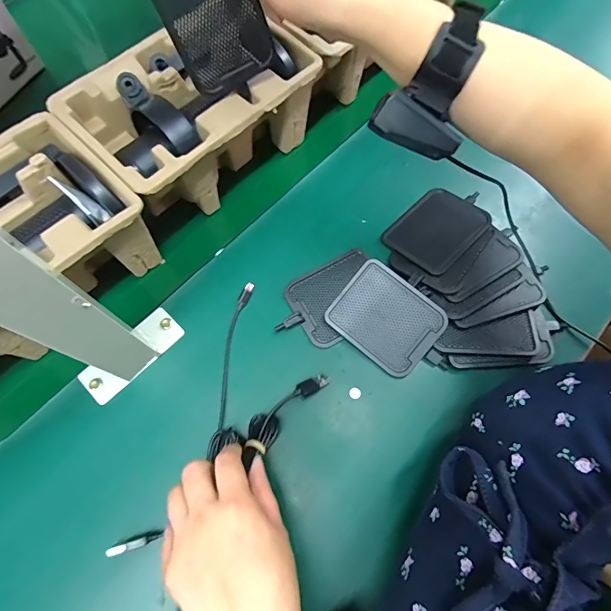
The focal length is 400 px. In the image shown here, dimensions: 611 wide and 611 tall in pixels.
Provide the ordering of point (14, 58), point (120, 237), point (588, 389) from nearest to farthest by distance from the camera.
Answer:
point (588, 389)
point (120, 237)
point (14, 58)

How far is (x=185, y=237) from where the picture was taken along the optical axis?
47.1 centimetres

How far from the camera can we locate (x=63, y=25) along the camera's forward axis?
3.032ft

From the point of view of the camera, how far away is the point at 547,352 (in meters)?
0.381

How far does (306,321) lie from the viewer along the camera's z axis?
15.75 inches

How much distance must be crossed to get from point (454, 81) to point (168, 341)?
331 millimetres

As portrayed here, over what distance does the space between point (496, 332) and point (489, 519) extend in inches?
8.43

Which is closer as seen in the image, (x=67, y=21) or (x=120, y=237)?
(x=120, y=237)

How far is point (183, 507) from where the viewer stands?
26.5 cm

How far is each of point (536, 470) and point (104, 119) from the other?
1.527 ft

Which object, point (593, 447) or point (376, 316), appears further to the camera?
point (376, 316)

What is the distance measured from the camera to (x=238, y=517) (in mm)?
245

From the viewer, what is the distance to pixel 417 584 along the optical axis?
22.9 centimetres

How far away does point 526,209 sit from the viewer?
1.488 feet

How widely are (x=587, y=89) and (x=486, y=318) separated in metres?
0.200

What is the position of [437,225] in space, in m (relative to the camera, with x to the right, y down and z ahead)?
(0.143, -0.087, 0.431)

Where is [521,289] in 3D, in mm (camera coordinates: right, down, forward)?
(217, -16, 402)

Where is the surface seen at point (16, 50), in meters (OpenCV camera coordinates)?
(-0.353, -0.310, 0.486)

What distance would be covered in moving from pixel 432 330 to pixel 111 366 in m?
0.289

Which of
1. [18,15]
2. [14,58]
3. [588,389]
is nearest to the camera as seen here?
[588,389]

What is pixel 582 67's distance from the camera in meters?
0.280

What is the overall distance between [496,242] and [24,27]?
3.609 feet

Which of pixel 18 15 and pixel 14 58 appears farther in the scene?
pixel 18 15
